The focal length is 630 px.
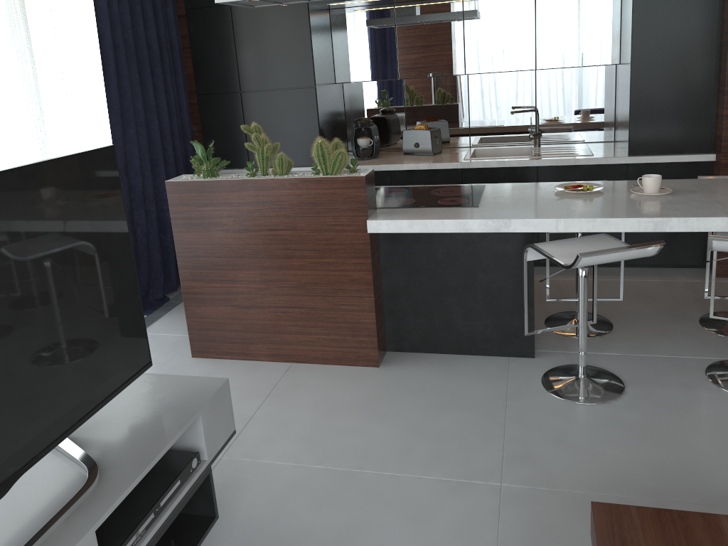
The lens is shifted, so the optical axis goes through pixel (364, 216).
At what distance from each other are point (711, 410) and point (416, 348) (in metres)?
1.33

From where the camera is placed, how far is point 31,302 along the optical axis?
1510 mm

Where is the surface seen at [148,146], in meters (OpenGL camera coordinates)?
(-1.41, 0.46, -4.11)

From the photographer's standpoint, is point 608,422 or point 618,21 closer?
point 608,422

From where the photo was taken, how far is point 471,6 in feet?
14.6

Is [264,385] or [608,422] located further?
[264,385]

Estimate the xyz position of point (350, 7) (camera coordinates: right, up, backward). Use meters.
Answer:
(-0.10, 1.56, -4.67)

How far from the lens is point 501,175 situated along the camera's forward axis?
13.9ft

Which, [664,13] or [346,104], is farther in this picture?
[346,104]

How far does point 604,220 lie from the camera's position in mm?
2629

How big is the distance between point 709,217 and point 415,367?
4.80 feet

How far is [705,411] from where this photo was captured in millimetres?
2538

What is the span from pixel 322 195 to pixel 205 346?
109 centimetres

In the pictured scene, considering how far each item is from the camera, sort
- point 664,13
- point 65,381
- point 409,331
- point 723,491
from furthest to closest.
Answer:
1. point 664,13
2. point 409,331
3. point 723,491
4. point 65,381

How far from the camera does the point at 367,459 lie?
2.39 meters

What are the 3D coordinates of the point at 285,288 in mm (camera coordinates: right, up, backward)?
(-390, -358, -3121)

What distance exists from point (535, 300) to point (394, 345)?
104 centimetres

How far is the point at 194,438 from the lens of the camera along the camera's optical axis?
190 cm

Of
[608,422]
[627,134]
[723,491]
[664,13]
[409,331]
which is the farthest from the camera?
[627,134]

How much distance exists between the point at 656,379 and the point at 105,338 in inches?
91.1

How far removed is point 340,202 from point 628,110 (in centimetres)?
216

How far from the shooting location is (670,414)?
99.9 inches

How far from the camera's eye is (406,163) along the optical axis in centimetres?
436
